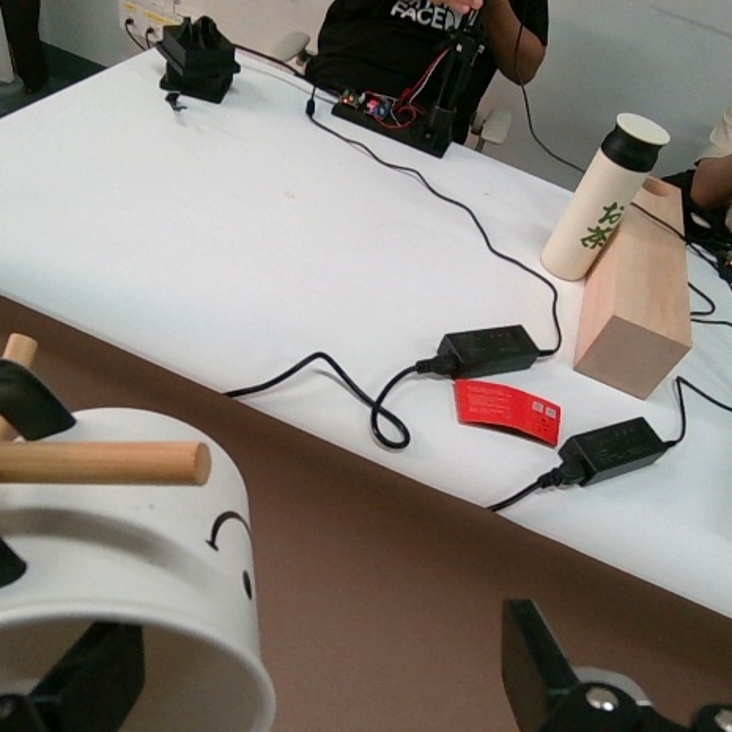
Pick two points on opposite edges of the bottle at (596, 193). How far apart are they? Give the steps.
True size ≈ 6.5 cm
Edge pixels: (579, 183), (623, 210)
Apparent size = √((623 - 579)² + (210 - 183)²) = 52 px
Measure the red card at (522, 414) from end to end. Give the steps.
True size ≈ 11.5 cm
Edge pixels: (456, 396), (559, 424)
Apparent size = √((559 - 456)² + (424 - 396)²) = 107 px
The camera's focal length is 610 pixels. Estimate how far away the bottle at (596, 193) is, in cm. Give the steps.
Depth = focal length × true size / apparent size = 610 × 6.5 / 52 = 76.2 cm
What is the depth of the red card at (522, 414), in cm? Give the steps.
Depth = focal length × true size / apparent size = 610 × 11.5 / 107 = 65.6 cm
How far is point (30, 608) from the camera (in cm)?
13.2
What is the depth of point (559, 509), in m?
0.581
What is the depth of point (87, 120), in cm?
81.4
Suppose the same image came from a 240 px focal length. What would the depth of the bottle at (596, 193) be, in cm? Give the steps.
Depth = focal length × true size / apparent size = 240 × 6.5 / 52 = 30.0 cm
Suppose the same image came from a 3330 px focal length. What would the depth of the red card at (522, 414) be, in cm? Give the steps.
Depth = focal length × true size / apparent size = 3330 × 11.5 / 107 = 357.9 cm
